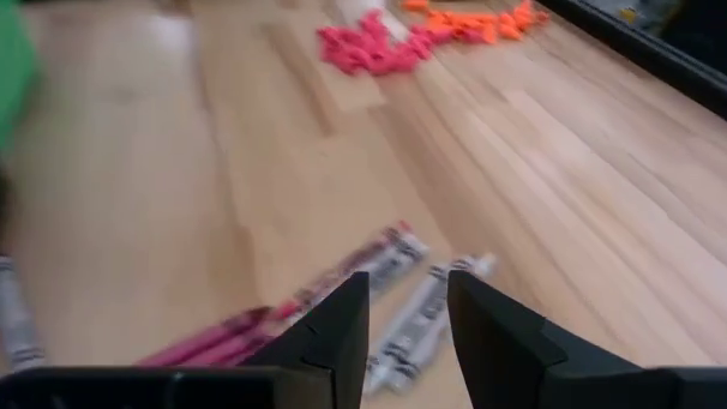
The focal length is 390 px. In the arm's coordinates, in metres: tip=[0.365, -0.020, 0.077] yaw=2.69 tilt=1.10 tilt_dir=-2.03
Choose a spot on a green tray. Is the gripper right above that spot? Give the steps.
Green tray: at (14, 54)
Going straight down, the gripper lands at: (396, 389)
Offset right in the picture ≈ -0.272 m
Offset up in the picture ≈ 0.217 m
Picture right, in the arm's axes = (cos(yaw), sin(yaw)) = (cos(2.69), sin(2.69)) = (-0.900, 0.436)
Picture up, in the arm's axes = (-sin(yaw), cos(yaw)) = (-0.436, -0.900)
Move = offset right · picture right + offset up · picture up = -0.272 · (-0.900, 0.436) + 0.217 · (-0.436, -0.900) = (0.150, -0.314) m
Goal = tip + move = (0.365, -0.020) + (0.150, -0.314) = (0.515, -0.334) m
Distance to move = √(0.150² + (-0.314)²) = 0.348 m
Lined up (within 0.02 m)? 0.348 ≥ 0.02, so no
